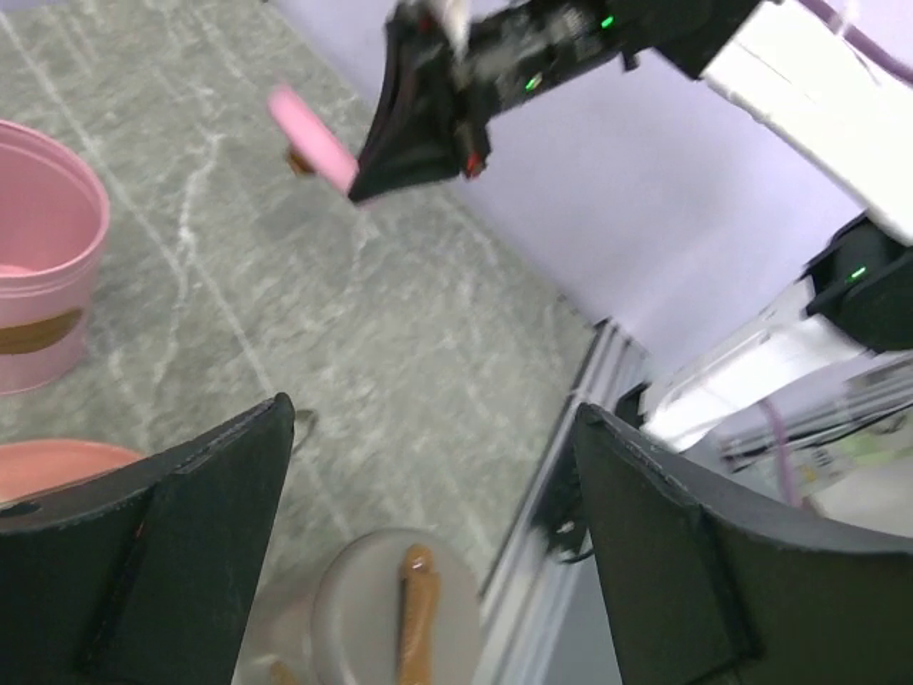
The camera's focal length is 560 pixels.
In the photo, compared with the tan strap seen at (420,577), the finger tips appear higher.
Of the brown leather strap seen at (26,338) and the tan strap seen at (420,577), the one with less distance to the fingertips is the tan strap.
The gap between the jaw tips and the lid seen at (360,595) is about 19.4 cm.
